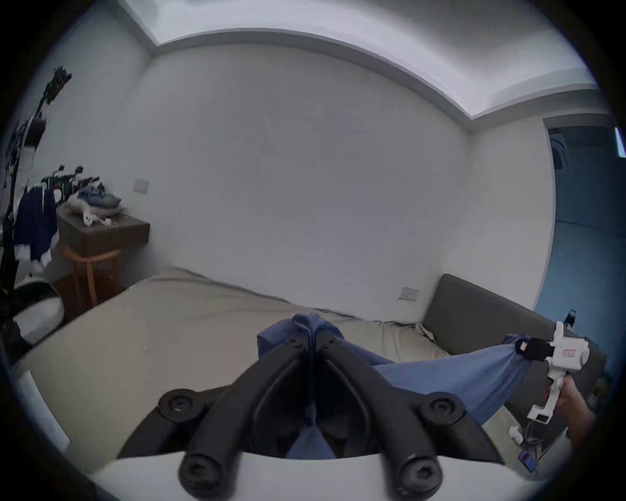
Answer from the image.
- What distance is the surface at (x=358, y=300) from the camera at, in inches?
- 48.7 in
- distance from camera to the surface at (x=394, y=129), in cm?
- 103.2 cm
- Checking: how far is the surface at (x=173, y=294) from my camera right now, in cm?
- 77.5 cm
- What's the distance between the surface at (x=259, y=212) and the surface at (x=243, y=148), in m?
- 0.430 m
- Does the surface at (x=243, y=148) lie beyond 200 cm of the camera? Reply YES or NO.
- NO
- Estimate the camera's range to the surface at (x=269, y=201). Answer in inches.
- 41.8 in
